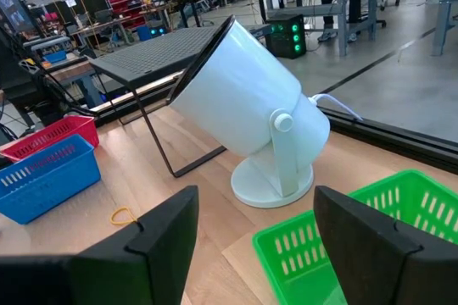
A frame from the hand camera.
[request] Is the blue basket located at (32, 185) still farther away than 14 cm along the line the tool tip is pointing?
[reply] Yes.
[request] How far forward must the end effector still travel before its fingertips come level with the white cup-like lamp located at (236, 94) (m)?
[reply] 0.142 m.
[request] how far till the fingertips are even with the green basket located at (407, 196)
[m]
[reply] 0.112 m.
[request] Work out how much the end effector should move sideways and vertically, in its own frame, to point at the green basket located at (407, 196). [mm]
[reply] 138 mm to the right, then 63 mm down.
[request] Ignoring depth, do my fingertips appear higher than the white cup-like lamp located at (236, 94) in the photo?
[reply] No.
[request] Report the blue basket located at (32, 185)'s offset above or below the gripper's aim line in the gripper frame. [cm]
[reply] 12.4 cm down.
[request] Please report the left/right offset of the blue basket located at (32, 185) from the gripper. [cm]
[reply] 29.4 cm to the left.
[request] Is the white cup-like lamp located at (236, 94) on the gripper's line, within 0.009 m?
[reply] No.
